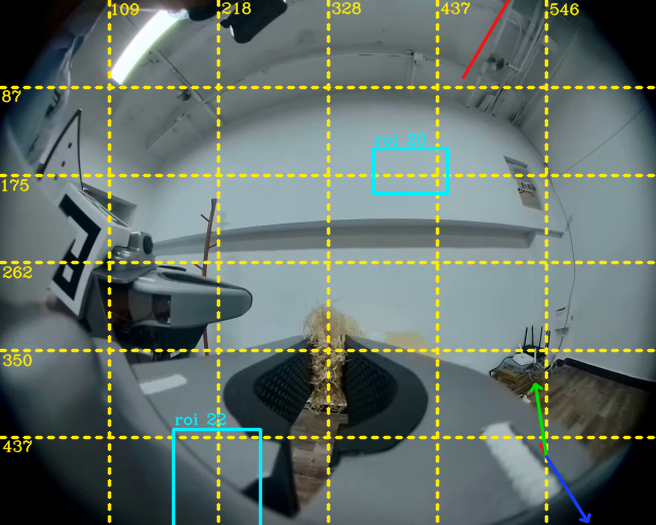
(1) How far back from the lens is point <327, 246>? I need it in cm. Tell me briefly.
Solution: Close to 111.2 cm.
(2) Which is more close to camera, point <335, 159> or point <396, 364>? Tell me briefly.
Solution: The nearer one is point <396, 364>.
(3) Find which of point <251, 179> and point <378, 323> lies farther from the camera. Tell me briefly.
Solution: Point <251, 179> is further.
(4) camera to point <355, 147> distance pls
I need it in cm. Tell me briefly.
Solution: About 102.2 cm.
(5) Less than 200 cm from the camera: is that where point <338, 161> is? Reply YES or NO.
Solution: YES
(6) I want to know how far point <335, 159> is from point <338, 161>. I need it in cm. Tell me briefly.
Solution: About 3.3 cm.
